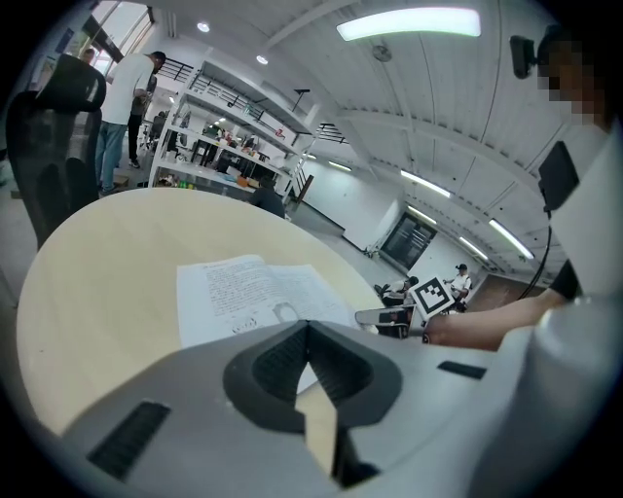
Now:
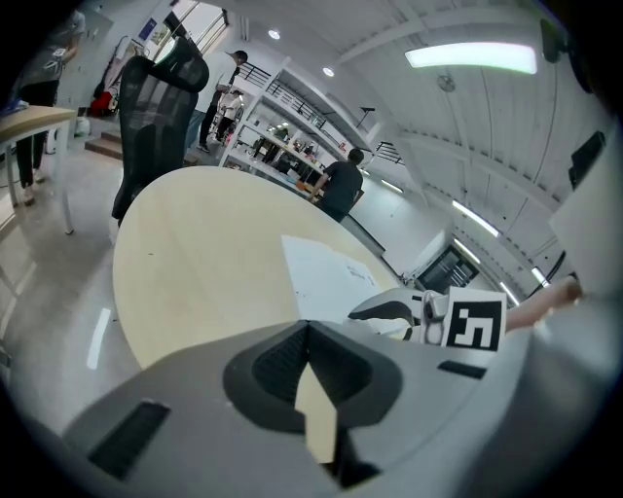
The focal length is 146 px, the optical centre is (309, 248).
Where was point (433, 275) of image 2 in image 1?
[395, 243]
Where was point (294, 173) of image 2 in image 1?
[234, 170]
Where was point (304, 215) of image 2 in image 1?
[228, 223]
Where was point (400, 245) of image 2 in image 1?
[358, 222]
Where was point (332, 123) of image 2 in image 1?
[267, 110]
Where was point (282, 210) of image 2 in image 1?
[195, 226]
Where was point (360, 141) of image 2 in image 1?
[299, 125]
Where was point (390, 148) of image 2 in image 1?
[332, 129]
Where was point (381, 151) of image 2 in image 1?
[323, 133]
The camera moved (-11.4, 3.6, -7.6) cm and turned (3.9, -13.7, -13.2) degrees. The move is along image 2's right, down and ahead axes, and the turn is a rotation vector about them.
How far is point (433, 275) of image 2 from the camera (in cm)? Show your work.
Match in image 1: (395, 243)
Lens distortion: too large to triangulate
Estimated depth ≈ 521.9 cm
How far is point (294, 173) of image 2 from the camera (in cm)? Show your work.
Match in image 1: (234, 170)
Lens distortion: too large to triangulate
Estimated depth ≈ 225.9 cm
